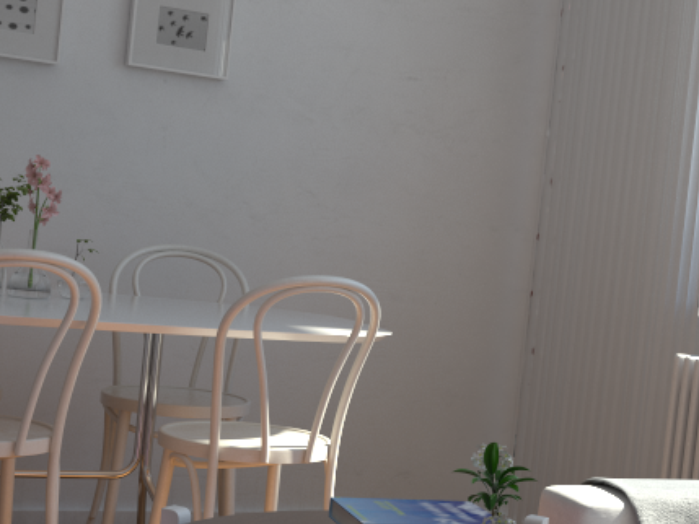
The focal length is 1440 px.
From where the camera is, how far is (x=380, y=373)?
4.94 m

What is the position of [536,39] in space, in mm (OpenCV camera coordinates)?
(659, -783, 5066)

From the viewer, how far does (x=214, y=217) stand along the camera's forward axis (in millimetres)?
4698

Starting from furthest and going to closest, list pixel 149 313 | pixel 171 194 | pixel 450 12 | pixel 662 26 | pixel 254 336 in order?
pixel 450 12 > pixel 171 194 > pixel 662 26 > pixel 149 313 > pixel 254 336

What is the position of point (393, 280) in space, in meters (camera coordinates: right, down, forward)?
(0.15, 0.06, 4.93)

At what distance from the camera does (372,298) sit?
10.7 ft

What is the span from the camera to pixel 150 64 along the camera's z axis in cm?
455

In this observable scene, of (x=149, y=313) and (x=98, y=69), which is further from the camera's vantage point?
(x=98, y=69)

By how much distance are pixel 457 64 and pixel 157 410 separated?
1772mm

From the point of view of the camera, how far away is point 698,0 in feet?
13.5

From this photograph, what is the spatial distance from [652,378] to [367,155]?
128 cm

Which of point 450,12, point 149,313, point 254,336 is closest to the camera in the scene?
point 254,336

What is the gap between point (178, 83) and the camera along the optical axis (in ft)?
15.2

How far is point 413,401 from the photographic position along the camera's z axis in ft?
16.4

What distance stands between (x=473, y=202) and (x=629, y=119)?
781 millimetres

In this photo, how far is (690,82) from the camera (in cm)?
412

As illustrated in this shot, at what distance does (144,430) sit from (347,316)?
1.32m

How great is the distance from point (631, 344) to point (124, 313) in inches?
64.3

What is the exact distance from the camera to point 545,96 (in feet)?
16.7

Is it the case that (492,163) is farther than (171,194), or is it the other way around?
(492,163)

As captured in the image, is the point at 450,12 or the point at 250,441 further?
the point at 450,12

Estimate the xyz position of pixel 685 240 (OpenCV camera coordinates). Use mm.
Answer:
(962, -65, 4079)

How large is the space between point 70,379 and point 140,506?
797 millimetres
